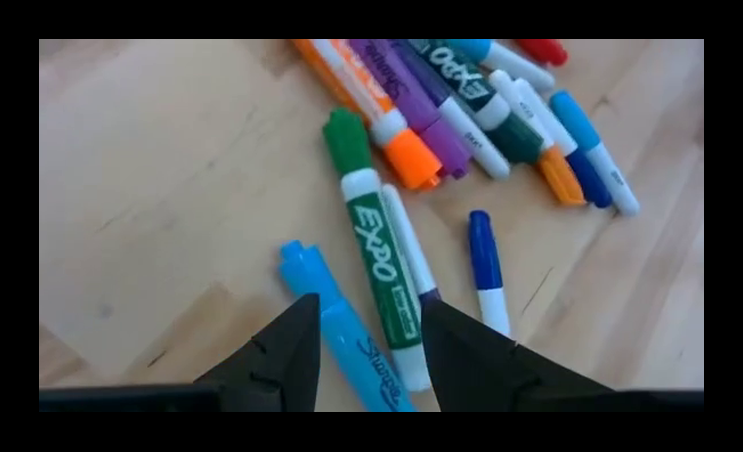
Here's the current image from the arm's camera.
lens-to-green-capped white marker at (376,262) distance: 5.8 inches
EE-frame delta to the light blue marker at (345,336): 0.4 inches left, 0.9 inches down and 0.9 inches forward
